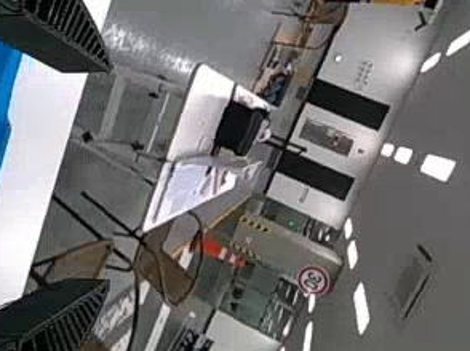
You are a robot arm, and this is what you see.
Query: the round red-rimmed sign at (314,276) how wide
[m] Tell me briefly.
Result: About 0.47 metres.
